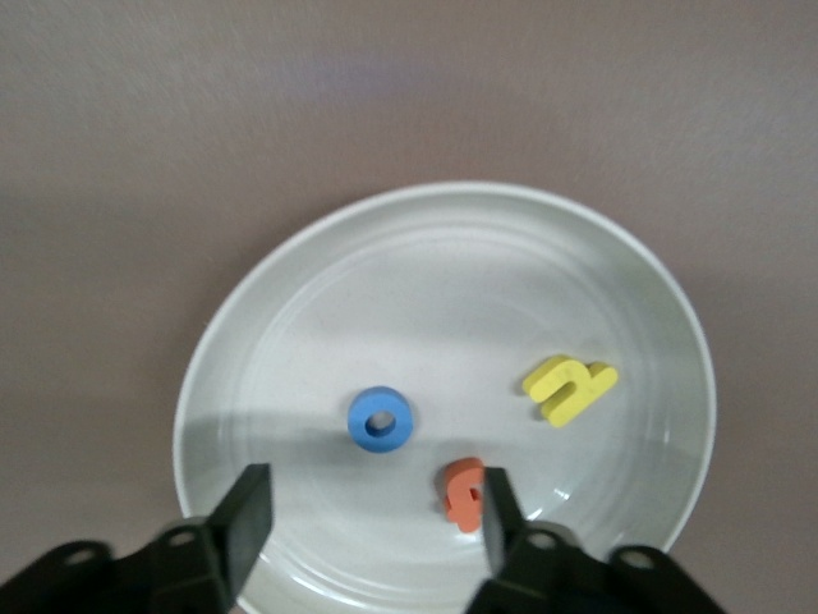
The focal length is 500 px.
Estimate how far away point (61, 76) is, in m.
0.158
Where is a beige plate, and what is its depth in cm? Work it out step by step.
Position in the image: (446, 276)
Edges: (175, 477), (698, 320)
Size in pixels = √((698 − 175)² + (477 − 320)²) = 546 px
True size ≈ 19.0 cm
Depth = focal length × true size ÷ size in pixels = 500 × 19.0 ÷ 546 = 17.4 cm
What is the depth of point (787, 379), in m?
0.213
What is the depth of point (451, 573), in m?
0.217
